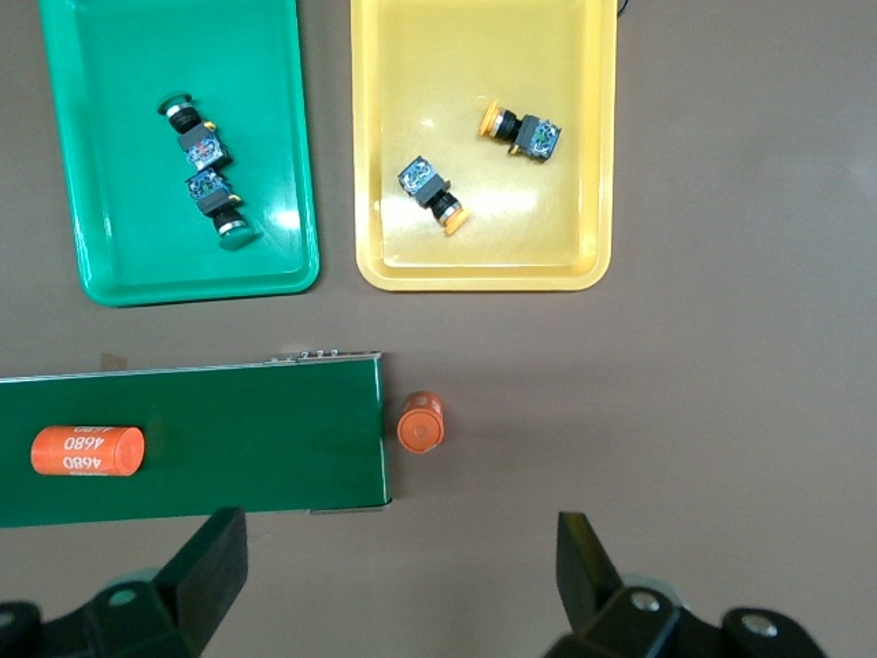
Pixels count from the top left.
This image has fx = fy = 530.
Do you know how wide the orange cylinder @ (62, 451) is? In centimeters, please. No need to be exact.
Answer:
5 centimeters.
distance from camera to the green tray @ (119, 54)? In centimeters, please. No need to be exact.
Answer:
55 centimeters.
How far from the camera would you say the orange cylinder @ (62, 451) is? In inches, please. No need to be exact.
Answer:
20 inches.
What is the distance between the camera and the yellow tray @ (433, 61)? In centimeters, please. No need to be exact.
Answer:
56 centimeters.
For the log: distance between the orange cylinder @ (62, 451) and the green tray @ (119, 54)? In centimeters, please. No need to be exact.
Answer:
41 centimeters.
